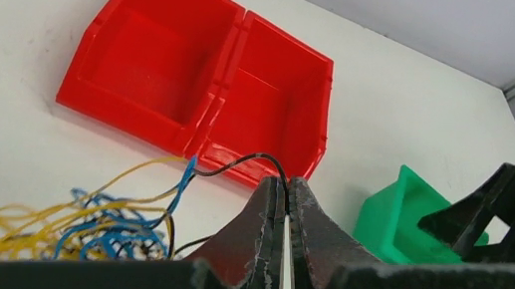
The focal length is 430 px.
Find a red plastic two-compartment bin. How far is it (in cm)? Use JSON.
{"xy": [188, 74], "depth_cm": 48.3}
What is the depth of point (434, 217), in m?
0.454
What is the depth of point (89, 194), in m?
0.362
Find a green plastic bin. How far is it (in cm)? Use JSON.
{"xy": [387, 231], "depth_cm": 44.9}
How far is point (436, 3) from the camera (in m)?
0.749
